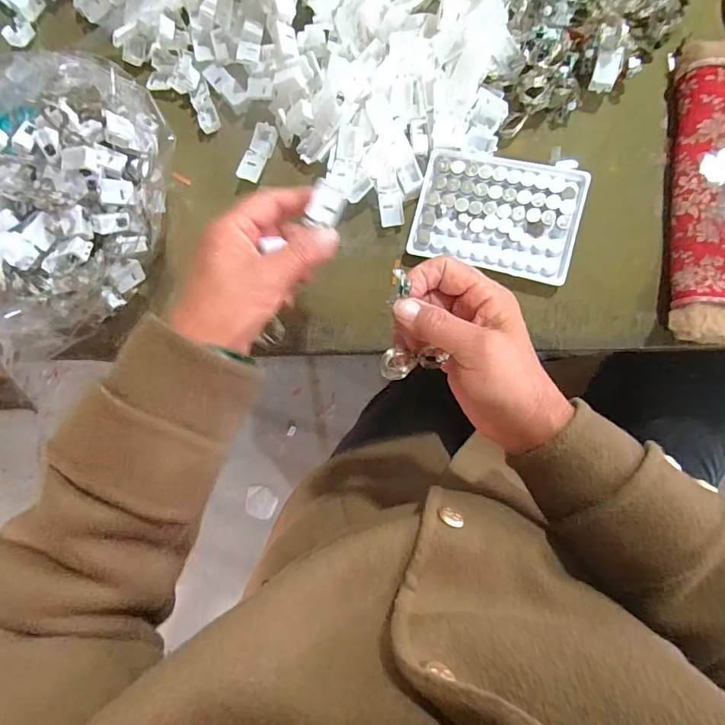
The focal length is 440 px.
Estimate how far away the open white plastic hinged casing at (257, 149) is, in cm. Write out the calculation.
Endpoints: (270, 124), (246, 181)
True size ≈ 5.5 cm
Size in the image = √((270 - 246)² + (181 - 124)²) = 62 px
Depth = focal length · true size / size in the image = 440 · 5.5 / 62 = 39.0 cm
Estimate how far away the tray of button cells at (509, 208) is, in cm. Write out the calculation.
Endpoints: (419, 194), (578, 229)
True size ≈ 13.5 cm
Size in the image = √((578 - 419)² + (229 - 194)²) = 163 px
Depth = focal length · true size / size in the image = 440 · 13.5 / 163 = 36.4 cm
